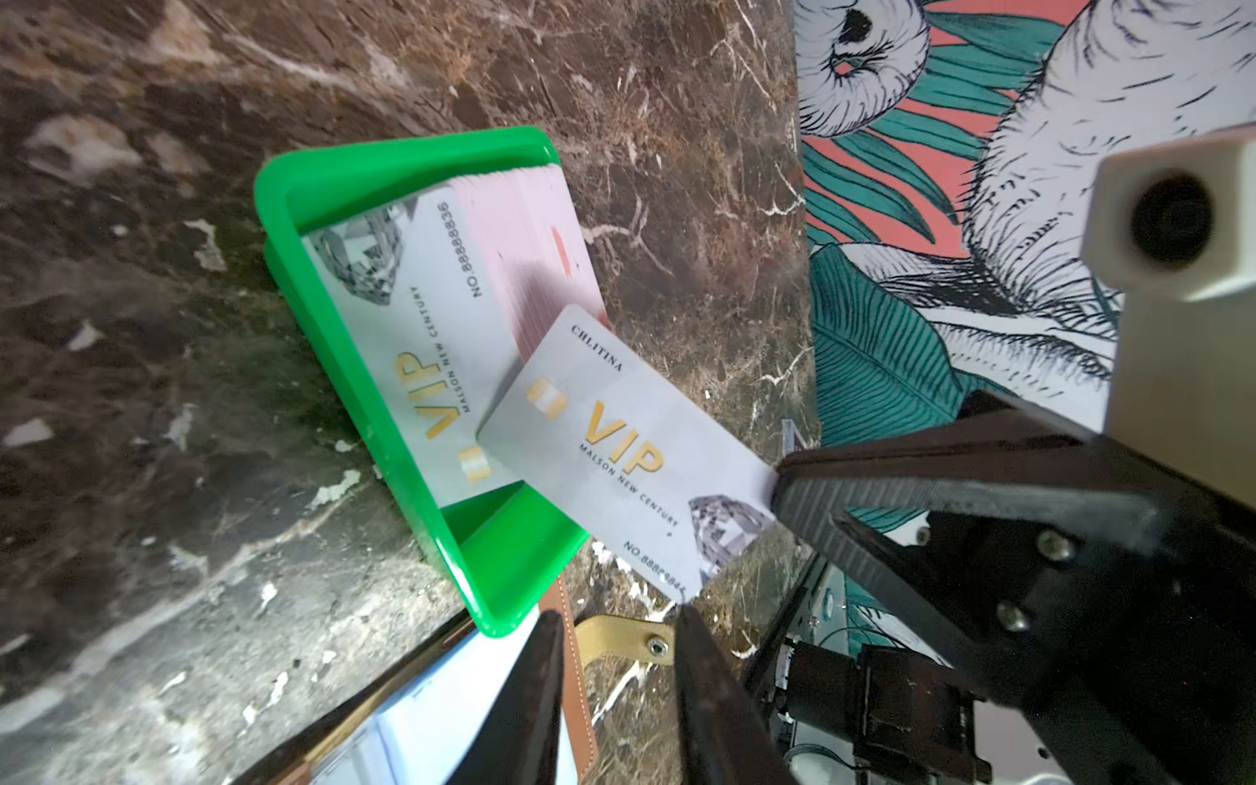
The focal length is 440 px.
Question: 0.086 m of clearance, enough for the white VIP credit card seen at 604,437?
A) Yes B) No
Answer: A

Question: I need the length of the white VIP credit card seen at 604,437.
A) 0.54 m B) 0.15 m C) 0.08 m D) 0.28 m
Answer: C

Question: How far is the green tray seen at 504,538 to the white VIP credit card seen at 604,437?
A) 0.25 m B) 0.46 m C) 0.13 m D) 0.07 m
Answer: D

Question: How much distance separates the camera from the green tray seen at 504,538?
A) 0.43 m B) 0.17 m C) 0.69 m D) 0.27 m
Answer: B

